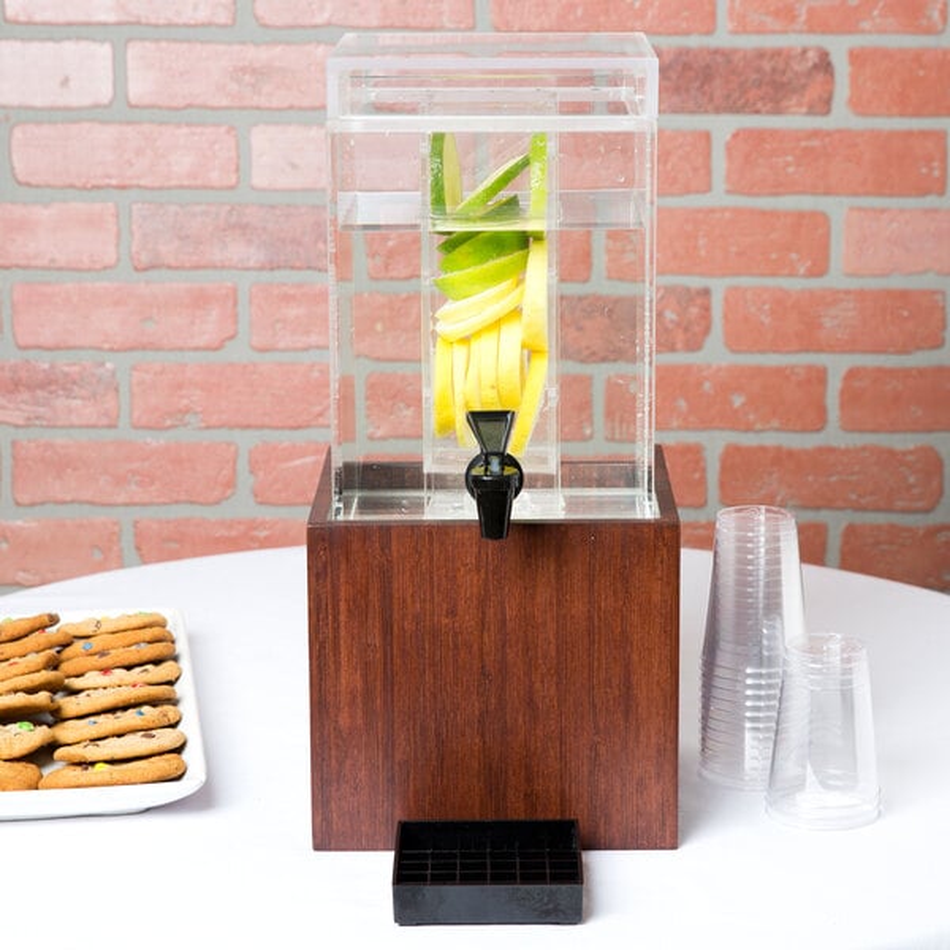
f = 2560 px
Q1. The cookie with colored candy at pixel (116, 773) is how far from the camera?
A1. approx. 1.58 metres

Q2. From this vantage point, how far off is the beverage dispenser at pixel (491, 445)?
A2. approx. 1.51 metres

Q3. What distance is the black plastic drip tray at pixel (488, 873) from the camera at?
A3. approx. 1.47 metres

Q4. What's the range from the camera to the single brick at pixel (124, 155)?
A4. approx. 2.64 metres

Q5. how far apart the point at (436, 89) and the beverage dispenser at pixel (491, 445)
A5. approx. 0.22 metres

